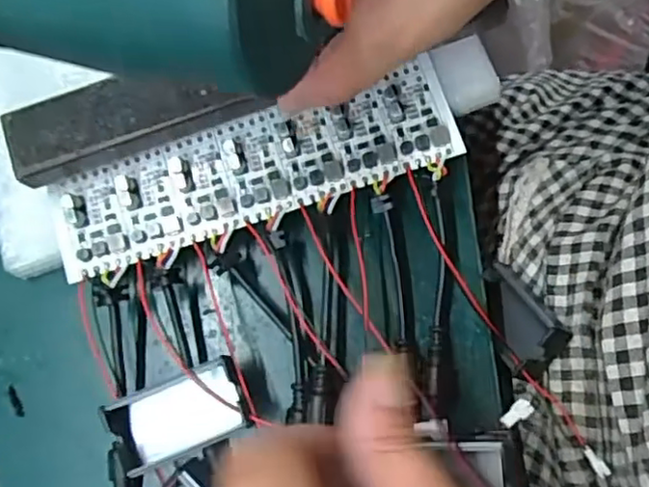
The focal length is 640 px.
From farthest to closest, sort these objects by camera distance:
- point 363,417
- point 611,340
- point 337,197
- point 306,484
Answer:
1. point 337,197
2. point 611,340
3. point 363,417
4. point 306,484

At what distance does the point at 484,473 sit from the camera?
0.757ft

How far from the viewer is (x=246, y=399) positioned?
0.251 metres

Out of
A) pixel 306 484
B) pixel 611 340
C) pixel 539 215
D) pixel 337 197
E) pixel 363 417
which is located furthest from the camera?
pixel 539 215

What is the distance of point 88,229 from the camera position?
10.80 inches

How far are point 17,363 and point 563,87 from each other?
1.189 feet

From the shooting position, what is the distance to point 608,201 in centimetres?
30.5

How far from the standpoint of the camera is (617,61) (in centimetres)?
81.0

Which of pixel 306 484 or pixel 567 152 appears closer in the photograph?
pixel 306 484

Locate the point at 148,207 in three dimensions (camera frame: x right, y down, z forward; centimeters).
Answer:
(-7.4, -1.5, 27.5)

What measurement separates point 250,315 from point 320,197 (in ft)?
0.199

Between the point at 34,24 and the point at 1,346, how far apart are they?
0.551 ft

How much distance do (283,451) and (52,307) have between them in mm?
162

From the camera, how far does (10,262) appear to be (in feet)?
0.909

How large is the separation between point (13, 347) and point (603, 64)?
30.64 inches

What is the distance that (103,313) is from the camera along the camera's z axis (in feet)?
0.864

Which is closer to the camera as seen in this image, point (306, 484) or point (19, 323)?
point (306, 484)

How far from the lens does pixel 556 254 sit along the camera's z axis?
30.0cm

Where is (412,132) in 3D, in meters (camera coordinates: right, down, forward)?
(0.038, -0.047, 0.273)

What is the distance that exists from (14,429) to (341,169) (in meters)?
0.177

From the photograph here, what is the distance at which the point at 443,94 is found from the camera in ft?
0.906

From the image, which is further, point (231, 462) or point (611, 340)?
point (611, 340)

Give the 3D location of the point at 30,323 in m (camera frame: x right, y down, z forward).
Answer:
(-0.128, 0.035, 0.288)
